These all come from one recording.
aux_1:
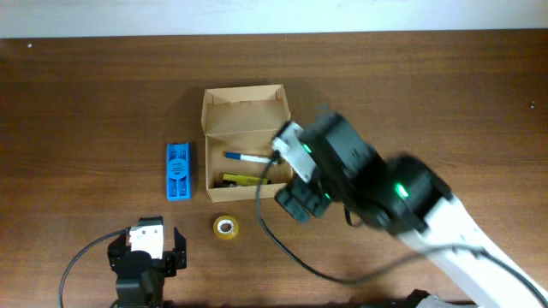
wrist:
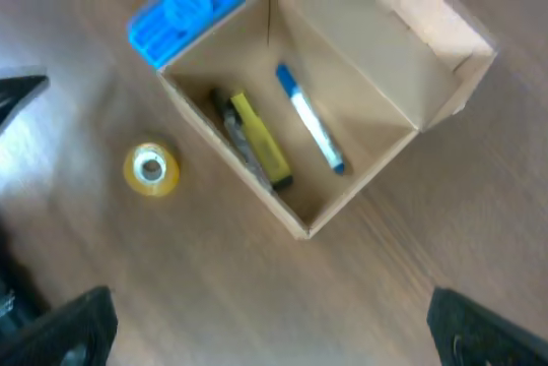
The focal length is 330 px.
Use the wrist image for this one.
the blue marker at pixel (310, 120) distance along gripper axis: 0.301 m
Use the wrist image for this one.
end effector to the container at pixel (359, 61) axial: 0.242 m
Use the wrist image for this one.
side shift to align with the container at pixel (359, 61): Right 0.074 m
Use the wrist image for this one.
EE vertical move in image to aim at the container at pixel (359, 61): Up
